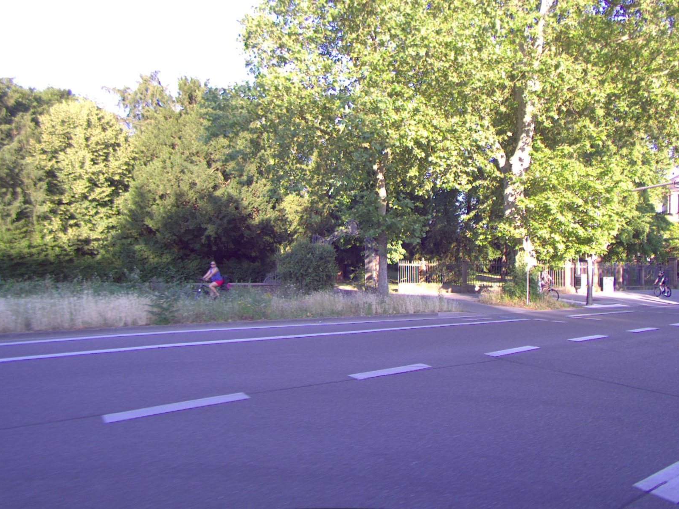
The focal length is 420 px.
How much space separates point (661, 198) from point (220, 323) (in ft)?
270

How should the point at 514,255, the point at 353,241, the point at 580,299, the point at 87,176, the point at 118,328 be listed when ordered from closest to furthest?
the point at 118,328, the point at 514,255, the point at 580,299, the point at 87,176, the point at 353,241

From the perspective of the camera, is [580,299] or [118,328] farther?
[580,299]

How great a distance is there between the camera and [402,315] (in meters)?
13.7

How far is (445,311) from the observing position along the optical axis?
14953mm

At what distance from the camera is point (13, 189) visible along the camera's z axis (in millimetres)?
25342

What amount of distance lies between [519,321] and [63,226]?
27569 millimetres

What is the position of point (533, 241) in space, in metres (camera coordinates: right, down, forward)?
(8.91, -0.56, 19.16)

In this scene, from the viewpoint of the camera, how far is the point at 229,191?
27.6m

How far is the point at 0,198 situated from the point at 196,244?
35.9 ft

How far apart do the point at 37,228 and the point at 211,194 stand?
1019cm

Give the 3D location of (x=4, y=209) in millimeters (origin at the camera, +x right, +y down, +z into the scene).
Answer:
(-19117, -2476, 23895)

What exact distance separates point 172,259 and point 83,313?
66.6 ft

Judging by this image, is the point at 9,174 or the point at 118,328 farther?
the point at 9,174

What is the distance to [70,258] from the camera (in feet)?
86.5

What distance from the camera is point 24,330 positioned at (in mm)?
8674

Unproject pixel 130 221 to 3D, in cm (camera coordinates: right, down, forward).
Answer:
(-1357, -207, 2714)

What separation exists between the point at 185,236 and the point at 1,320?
777 inches

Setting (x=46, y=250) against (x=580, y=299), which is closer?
(x=580, y=299)

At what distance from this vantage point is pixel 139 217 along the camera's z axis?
91.2ft

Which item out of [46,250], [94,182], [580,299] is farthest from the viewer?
[94,182]

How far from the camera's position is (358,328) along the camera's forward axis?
10231 mm

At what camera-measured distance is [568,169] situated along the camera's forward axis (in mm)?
17264
